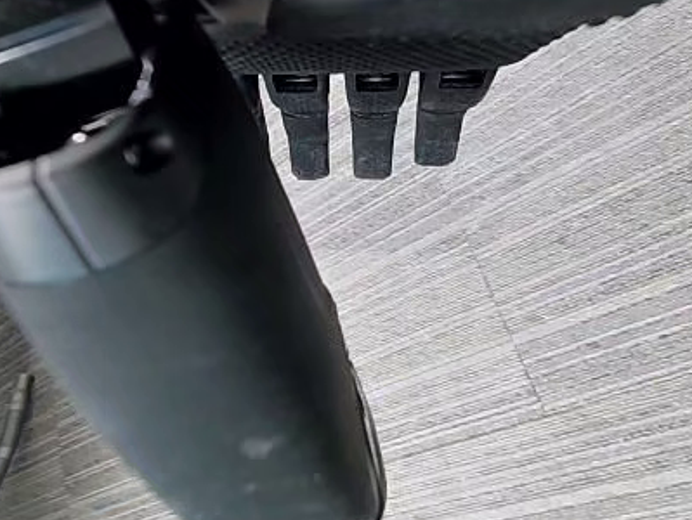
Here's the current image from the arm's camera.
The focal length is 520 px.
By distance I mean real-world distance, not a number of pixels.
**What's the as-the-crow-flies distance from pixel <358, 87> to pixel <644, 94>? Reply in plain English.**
The real-world distance between pixel <358, 87> and pixel <644, 94> is approximately 0.552m.

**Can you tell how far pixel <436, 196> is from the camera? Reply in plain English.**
The distance between the lens and pixel <436, 196> is 0.688m.

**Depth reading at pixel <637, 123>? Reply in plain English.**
Pixel <637, 123> is at a depth of 0.563m.

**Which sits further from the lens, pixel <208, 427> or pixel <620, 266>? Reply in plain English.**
In this photo, of pixel <620, 266> and pixel <208, 427>, the more distant one is pixel <620, 266>.

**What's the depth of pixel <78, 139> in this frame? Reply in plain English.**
The depth of pixel <78, 139> is 0.045m.

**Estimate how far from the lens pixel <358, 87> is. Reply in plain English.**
In camera coordinates, pixel <358, 87> has a depth of 0.129m.

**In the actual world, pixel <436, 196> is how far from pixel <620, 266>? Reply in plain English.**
The estimated distance from pixel <620, 266> to pixel <436, 196> is 0.230m.

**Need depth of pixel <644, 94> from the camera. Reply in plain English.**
Pixel <644, 94> sits 0.558m from the camera.

